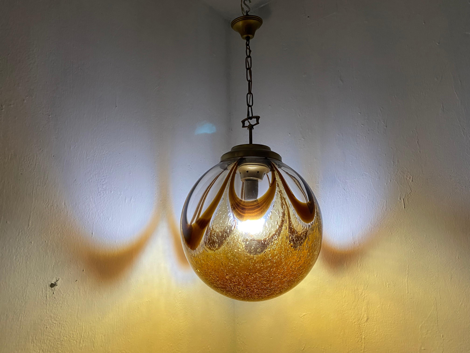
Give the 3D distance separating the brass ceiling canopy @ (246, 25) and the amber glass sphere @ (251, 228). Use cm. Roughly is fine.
The real-world distance between the brass ceiling canopy @ (246, 25) and the amber glass sphere @ (251, 228) is approximately 48 cm.
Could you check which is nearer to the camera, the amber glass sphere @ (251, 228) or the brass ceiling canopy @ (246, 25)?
Of the amber glass sphere @ (251, 228) and the brass ceiling canopy @ (246, 25), the shallower in depth is the amber glass sphere.
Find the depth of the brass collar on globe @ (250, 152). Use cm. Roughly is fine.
The brass collar on globe @ (250, 152) appears at a camera distance of 84 cm.
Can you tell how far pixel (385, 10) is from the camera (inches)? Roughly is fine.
Measured from the camera, pixel (385, 10) is 41 in away.
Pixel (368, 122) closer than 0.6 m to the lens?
no
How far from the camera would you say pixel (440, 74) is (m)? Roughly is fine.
Pixel (440, 74) is at a depth of 0.96 m.
